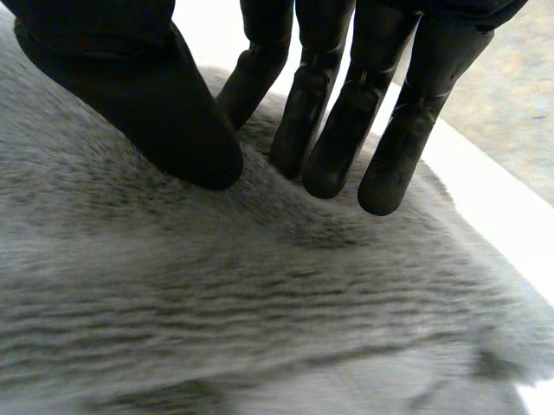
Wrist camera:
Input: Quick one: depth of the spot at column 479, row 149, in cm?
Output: Approx. 67 cm
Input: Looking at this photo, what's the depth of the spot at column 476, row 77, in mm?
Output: Approx. 685 mm
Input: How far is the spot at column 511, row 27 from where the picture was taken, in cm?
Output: Approx. 64 cm
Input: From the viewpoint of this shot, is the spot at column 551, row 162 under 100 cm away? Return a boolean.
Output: True
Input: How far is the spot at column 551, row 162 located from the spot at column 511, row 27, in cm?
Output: Approx. 28 cm
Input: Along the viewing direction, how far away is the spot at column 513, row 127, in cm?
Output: Approx. 62 cm
